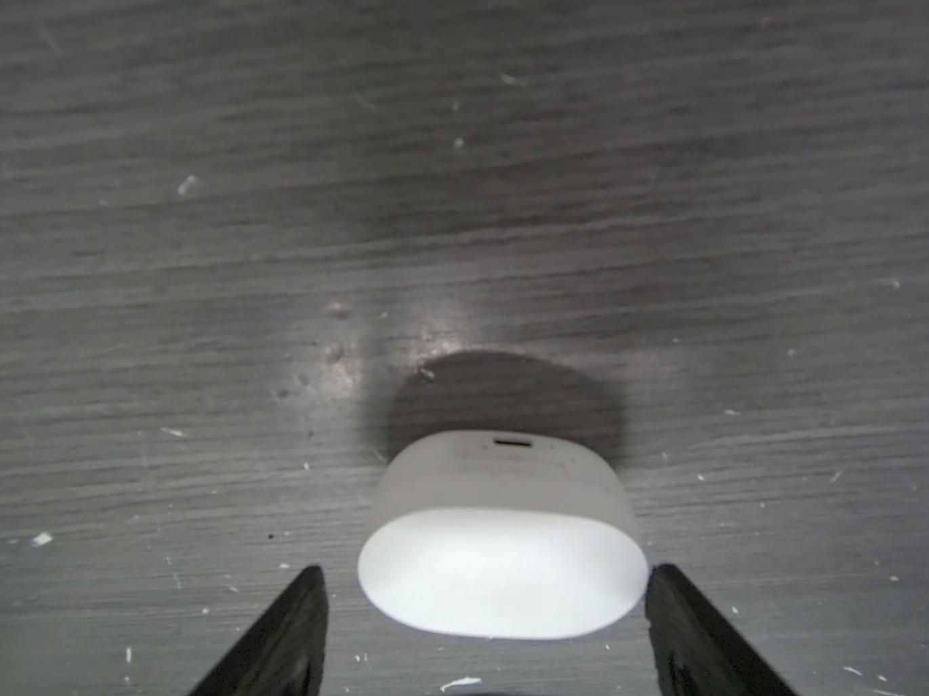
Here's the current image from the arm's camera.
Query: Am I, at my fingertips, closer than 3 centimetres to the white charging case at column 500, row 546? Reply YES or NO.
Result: YES.
